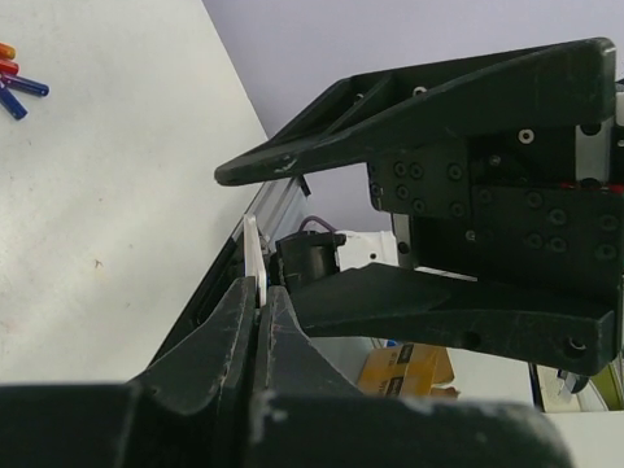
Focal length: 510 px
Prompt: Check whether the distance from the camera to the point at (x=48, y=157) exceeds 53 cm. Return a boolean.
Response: false

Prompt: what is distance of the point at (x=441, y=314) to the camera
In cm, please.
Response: The camera is 18.1 cm from the point at (x=441, y=314).

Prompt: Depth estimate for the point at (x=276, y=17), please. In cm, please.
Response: 72.6 cm.

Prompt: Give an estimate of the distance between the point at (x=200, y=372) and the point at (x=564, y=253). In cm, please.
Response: Roughly 14.4 cm.

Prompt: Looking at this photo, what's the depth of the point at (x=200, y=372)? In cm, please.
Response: Roughly 8.1 cm.

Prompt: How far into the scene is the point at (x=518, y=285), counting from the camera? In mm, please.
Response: Maybe 195 mm.

